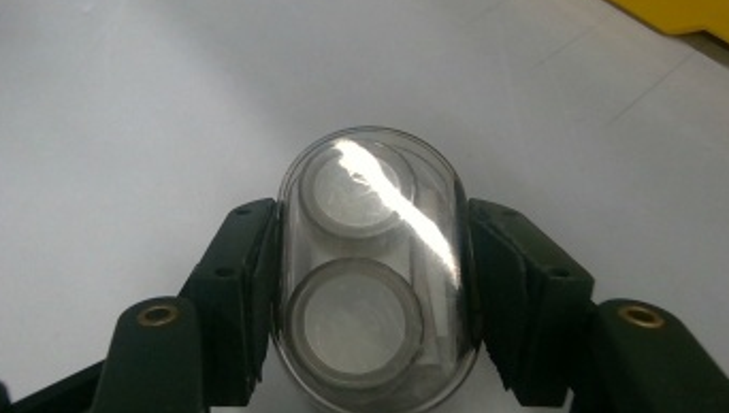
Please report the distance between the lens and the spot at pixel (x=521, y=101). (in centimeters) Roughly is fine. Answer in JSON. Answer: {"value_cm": 16}
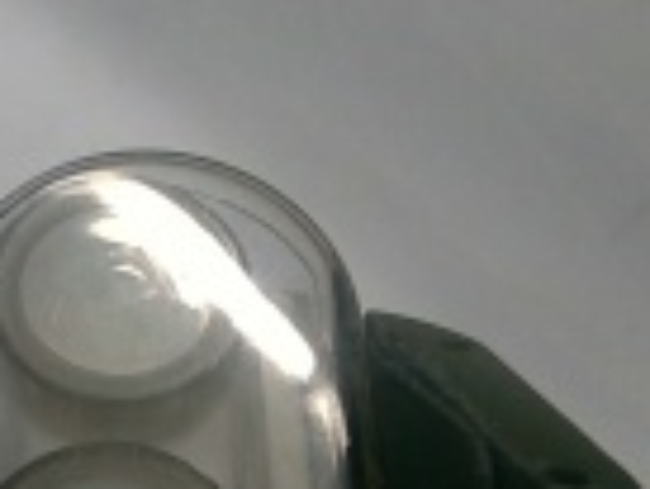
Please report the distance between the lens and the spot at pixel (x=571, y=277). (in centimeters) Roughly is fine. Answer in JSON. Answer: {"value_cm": 16}
